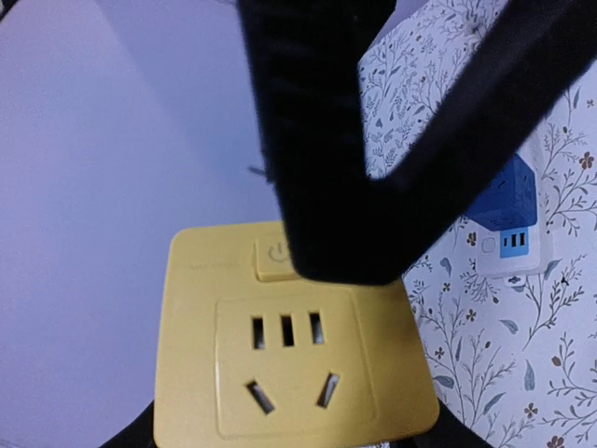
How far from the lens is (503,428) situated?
0.227m

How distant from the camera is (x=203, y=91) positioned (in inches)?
26.48

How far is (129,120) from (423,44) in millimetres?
628

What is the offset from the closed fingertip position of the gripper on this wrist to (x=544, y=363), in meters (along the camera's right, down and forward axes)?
(0.237, 0.085, 0.126)

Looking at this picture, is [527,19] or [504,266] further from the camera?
[504,266]

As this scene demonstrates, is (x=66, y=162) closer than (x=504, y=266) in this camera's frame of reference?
No

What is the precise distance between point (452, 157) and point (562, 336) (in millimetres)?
316

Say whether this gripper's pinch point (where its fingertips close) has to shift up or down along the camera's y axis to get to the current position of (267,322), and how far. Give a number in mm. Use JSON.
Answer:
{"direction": "up", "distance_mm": 30}

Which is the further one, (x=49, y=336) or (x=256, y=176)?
(x=256, y=176)

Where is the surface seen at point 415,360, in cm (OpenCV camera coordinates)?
(2.6, 3.0, 6.0)

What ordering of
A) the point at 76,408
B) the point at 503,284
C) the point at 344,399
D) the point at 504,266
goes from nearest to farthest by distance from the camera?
1. the point at 344,399
2. the point at 504,266
3. the point at 503,284
4. the point at 76,408

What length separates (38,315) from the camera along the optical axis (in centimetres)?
46.1

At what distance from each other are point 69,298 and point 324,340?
2.076ft

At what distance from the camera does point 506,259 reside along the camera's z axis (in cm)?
27.0

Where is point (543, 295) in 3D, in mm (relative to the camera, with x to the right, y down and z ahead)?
(246, 75, 244)

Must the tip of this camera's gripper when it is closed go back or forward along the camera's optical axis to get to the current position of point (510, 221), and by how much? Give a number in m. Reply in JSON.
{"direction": "forward", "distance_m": 0.164}

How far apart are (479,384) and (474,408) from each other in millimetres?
28

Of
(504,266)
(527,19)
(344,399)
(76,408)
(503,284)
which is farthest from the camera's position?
(76,408)

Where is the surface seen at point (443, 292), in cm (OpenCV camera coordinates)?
(18.6, 9.2, 36.6)

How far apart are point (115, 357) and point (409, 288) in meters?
0.552

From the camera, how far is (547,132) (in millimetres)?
278

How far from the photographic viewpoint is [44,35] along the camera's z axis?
1.671ft

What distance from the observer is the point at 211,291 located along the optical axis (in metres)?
0.071

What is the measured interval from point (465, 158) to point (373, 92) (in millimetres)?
713

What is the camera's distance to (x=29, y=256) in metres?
0.471

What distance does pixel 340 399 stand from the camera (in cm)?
5.5

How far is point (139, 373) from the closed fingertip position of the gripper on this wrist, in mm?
596
